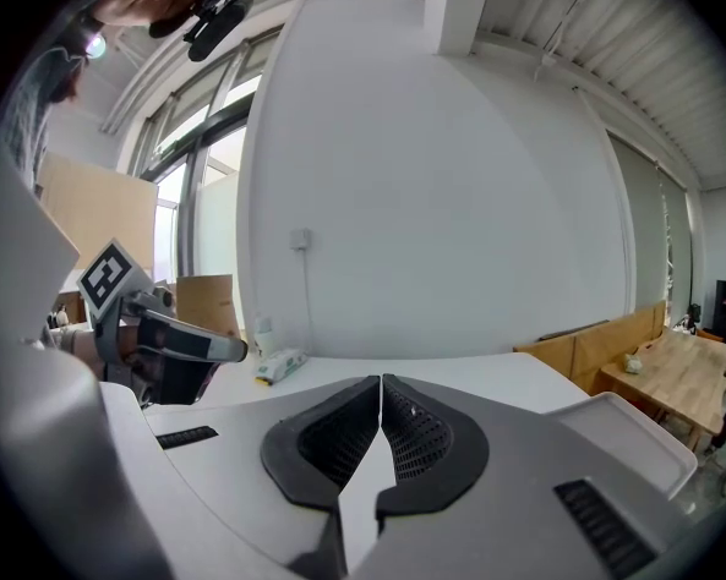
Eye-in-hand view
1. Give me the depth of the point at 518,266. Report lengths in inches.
24.9 in
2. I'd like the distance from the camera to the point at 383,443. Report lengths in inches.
11.4 in
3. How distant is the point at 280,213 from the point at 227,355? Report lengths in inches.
32.2 in
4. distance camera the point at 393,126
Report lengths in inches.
26.1 in
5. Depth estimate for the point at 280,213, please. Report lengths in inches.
31.6 in
